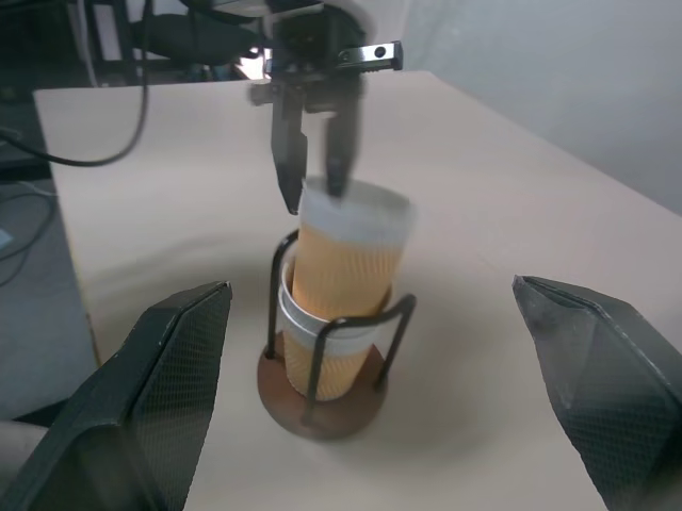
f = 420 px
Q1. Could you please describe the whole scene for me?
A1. Two tan and white paper cups, one partly inside the other, are in a holder with a brown base and dark rods on a pale table. A dark robot gripper reaches down to the upper cup's rim, and the dark fingers of another gripper frame the left and right edges of the view. Dark cables hang at the left, and a plain grey surface is visible at the upper right.

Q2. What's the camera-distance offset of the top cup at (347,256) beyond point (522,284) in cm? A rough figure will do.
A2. 14 cm

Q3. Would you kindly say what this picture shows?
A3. A robot gripper is positioned at the rim of a tan and white paper cup that sits in another cup inside a holder on a pale table.

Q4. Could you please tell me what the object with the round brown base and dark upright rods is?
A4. A cup holder

